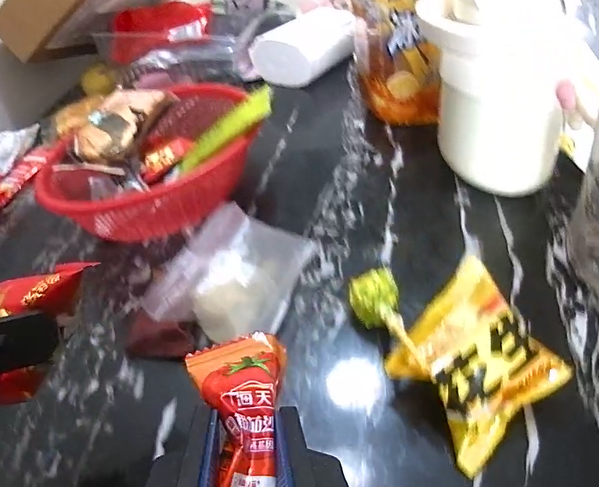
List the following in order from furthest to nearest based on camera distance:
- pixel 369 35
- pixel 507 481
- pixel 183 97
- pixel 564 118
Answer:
pixel 183 97 → pixel 369 35 → pixel 564 118 → pixel 507 481

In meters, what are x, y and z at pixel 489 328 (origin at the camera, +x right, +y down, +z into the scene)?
(0.088, 0.036, 0.180)

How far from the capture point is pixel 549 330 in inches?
8.38

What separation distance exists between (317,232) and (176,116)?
0.587ft

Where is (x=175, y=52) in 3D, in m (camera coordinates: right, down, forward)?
(-0.148, -0.246, 0.487)

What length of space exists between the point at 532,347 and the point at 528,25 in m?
0.181

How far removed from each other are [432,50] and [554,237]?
0.180 metres

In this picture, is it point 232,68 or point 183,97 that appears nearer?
point 183,97

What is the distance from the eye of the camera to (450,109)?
11.10 inches

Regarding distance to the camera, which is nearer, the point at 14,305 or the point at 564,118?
the point at 14,305

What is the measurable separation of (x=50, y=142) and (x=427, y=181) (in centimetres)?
41.8

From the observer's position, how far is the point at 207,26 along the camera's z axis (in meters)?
0.489

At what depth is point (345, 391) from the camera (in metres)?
0.201

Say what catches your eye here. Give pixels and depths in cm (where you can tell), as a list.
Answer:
- slim red ketchup sachet [245, 458]: 10.0 cm
- yellow snack bag [476, 368]: 17.1 cm
- clear zip bag [234, 278]
- green lollipop [373, 296]: 21.4 cm

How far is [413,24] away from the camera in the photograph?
310 mm

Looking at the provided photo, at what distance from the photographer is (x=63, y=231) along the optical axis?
12.77 inches

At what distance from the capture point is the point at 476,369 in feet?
0.559

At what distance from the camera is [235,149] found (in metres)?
0.261
